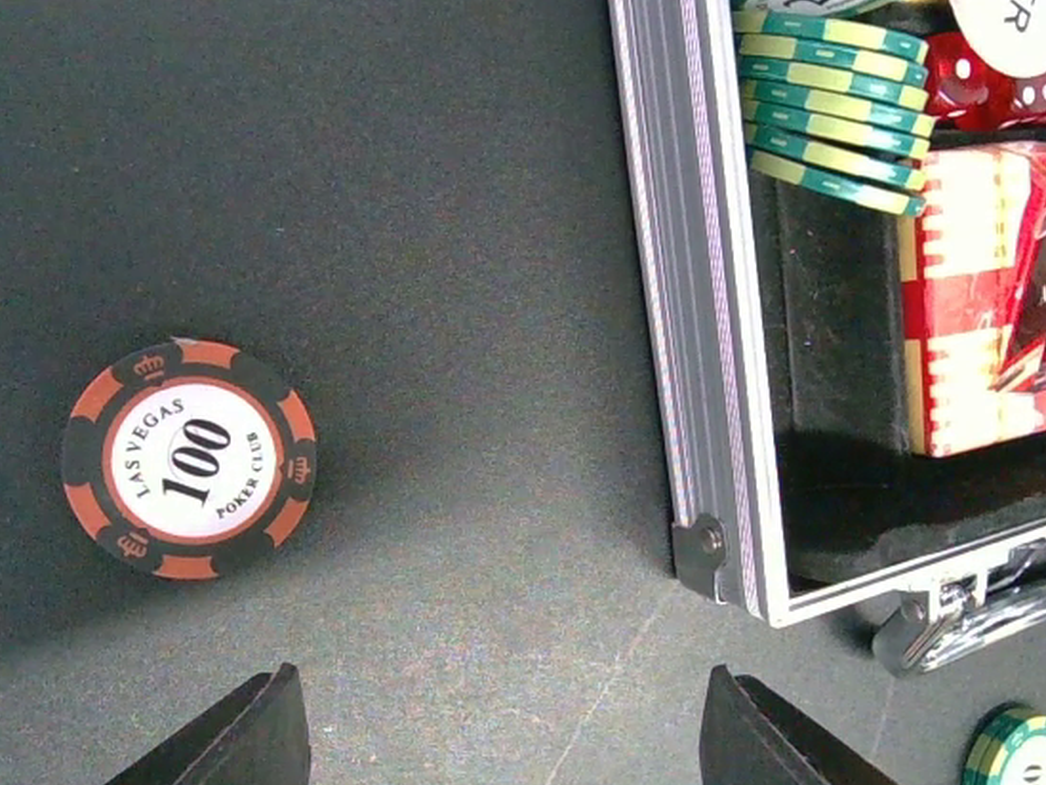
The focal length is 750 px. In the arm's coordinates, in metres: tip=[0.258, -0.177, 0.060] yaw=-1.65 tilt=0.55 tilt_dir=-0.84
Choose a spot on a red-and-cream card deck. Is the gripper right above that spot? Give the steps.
Red-and-cream card deck: at (974, 311)
Where the gripper would land: (397, 611)
Error right in the picture ~ 0.122 m
Error up in the picture ~ 0.062 m
Picture right, in the arm's axes = (cos(yaw), sin(yaw)) = (cos(-1.65), sin(-1.65)) = (-0.079, -0.997)
Picture up, in the arm's axes = (-sin(yaw), cos(yaw)) = (0.997, -0.079)
Move = error right * picture right + error up * picture up = 0.122 * (-0.079, -0.997) + 0.062 * (0.997, -0.079) = (0.052, -0.127) m
New position = tip + move = (0.258, -0.177) + (0.052, -0.127) = (0.310, -0.304) m
Length of the move = sqrt(0.052**2 + (-0.127)**2) = 0.137 m
Lined up (within 0.02 m)? 0.137 >= 0.02, so no
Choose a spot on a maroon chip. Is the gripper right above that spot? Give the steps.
Maroon chip: at (187, 460)
Where the gripper would land: (397, 611)
Error right in the picture ~ -0.038 m
Error up in the picture ~ 0.031 m
Picture right, in the arm's axes = (cos(yaw), sin(yaw)) = (cos(-1.65), sin(-1.65)) = (-0.079, -0.997)
Picture up, in the arm's axes = (-sin(yaw), cos(yaw)) = (0.997, -0.079)
Move = error right * picture right + error up * picture up = -0.038 * (-0.079, -0.997) + 0.031 * (0.997, -0.079) = (0.034, 0.035) m
New position = tip + move = (0.258, -0.177) + (0.034, 0.035) = (0.292, -0.142) m
Length of the move = sqrt(0.034**2 + 0.035**2) = 0.049 m
Lined up (within 0.02 m)? 0.049 >= 0.02, so no
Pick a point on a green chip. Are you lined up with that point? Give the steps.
Green chip: at (1016, 776)
Where the gripper would land: (397, 611)
Error right in the picture ~ 0.180 m
Error up in the picture ~ -0.065 m
Picture right, in the arm's axes = (cos(yaw), sin(yaw)) = (cos(-1.65), sin(-1.65)) = (-0.079, -0.997)
Picture up, in the arm's axes = (-sin(yaw), cos(yaw)) = (0.997, -0.079)
Move = error right * picture right + error up * picture up = 0.180 * (-0.079, -0.997) + (-0.065) * (0.997, -0.079) = (-0.079, -0.174) m
New position = tip + move = (0.258, -0.177) + (-0.079, -0.174) = (0.179, -0.351) m
Length of the move = sqrt((-0.079)**2 + (-0.174)**2) = 0.191 m
Lined up (within 0.02 m)? 0.191 >= 0.02, so no
